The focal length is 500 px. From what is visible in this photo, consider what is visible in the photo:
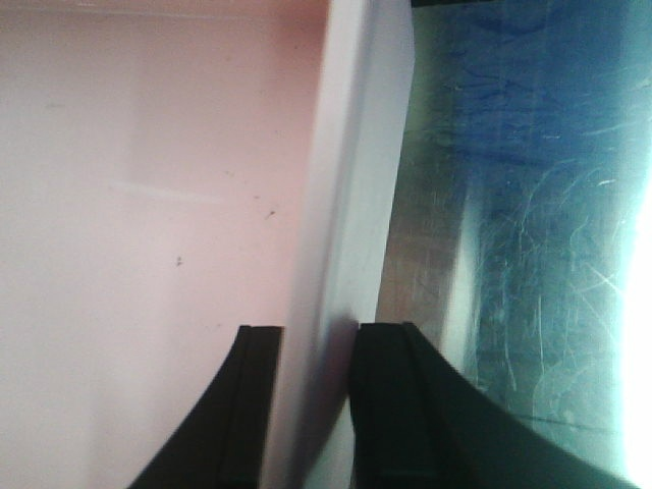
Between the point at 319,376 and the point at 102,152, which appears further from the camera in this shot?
the point at 102,152

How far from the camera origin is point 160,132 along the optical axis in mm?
187

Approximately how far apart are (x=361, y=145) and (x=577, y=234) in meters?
0.185

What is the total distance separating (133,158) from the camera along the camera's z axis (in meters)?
0.188

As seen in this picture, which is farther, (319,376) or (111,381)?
(111,381)

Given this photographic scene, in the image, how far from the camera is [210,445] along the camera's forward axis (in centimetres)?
7.1

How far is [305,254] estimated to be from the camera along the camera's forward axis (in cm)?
8.6

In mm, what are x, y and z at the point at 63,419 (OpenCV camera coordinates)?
(-97, 71, 190)

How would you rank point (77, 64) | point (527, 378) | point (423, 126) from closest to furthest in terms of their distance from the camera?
point (77, 64), point (527, 378), point (423, 126)

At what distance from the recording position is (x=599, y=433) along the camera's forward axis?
0.221 metres

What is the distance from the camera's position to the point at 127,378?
185 millimetres

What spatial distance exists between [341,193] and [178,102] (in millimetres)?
122

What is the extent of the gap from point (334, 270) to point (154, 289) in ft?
0.370

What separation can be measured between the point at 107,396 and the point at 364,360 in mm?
130

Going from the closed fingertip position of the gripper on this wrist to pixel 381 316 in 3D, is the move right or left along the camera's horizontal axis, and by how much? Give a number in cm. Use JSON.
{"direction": "right", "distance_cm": 2.9}

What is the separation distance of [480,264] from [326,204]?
182 mm

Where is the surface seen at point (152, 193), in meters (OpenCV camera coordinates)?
(-0.063, -0.013, 0.185)

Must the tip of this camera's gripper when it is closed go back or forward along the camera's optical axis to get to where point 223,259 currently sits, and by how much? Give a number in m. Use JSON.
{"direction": "forward", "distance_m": 0.058}

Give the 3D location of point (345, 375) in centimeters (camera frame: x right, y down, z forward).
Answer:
(0.4, 2.8, 9.7)

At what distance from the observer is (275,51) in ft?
0.589

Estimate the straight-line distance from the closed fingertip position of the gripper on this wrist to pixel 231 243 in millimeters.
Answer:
71

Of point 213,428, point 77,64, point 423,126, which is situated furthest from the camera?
point 423,126

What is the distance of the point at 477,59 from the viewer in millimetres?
278

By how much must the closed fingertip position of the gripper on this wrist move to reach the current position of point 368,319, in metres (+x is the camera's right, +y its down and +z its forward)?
(0.014, -0.001, 0.041)

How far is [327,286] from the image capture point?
0.088 metres

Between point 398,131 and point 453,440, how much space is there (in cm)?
13.5

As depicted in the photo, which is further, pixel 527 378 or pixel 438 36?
pixel 438 36
